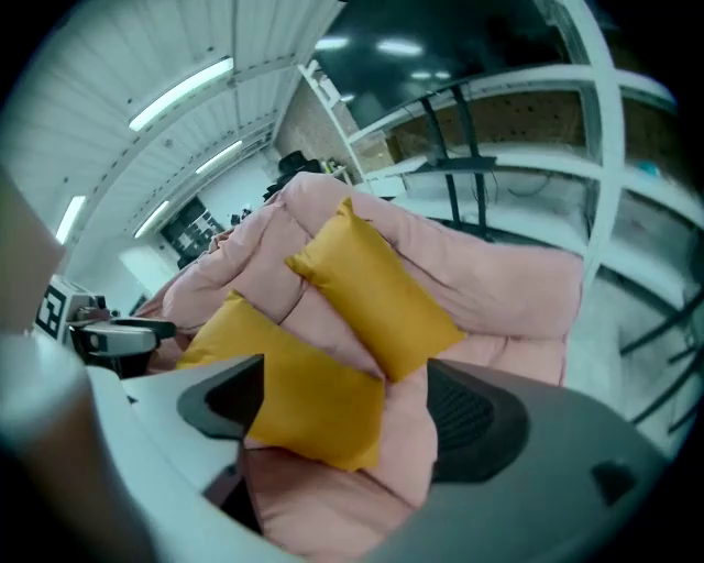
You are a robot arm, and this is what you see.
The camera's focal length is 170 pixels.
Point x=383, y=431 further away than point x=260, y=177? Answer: no
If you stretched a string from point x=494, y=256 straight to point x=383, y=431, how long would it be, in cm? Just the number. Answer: 41.1
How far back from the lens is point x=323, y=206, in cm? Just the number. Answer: 37.8
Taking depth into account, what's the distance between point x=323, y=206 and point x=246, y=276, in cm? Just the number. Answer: 23.7
